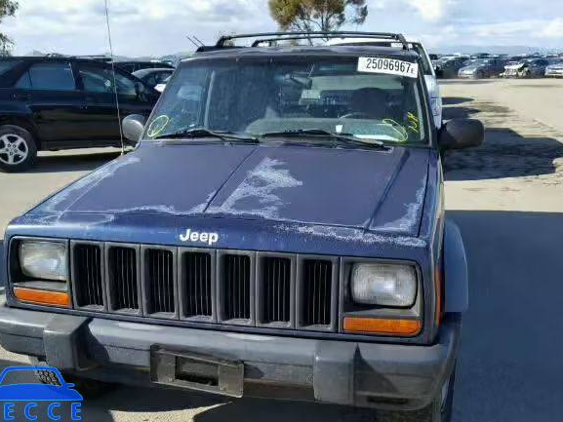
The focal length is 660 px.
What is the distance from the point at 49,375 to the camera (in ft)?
11.1

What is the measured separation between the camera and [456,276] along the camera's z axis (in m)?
2.95

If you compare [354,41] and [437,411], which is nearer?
[437,411]

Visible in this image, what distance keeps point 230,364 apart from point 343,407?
1114 mm

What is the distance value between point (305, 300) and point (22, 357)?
2253 mm

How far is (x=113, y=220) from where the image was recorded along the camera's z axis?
2749 millimetres

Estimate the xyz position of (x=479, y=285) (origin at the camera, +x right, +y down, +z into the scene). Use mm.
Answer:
(1568, 587, 5205)

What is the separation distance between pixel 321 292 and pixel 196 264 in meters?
0.51

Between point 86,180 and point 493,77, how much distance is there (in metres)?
49.7

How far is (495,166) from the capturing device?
10.6 metres

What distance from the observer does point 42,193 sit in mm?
8785

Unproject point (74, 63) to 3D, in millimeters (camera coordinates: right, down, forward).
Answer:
(-3422, -2437, 10847)

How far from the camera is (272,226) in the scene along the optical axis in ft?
8.55

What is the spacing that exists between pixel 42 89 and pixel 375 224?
9.16 m

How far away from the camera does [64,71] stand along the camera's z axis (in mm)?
10750

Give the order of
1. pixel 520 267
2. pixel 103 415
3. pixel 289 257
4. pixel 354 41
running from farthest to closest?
pixel 354 41 → pixel 520 267 → pixel 103 415 → pixel 289 257

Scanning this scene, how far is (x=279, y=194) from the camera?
9.68 ft

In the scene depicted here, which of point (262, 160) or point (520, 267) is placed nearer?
point (262, 160)

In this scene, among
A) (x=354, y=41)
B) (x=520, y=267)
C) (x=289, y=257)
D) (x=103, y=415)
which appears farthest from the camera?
(x=354, y=41)

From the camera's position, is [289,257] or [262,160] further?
[262,160]

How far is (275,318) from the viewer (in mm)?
2626

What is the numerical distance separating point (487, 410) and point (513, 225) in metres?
3.91

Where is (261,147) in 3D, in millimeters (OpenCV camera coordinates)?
(-108, -350, 3626)
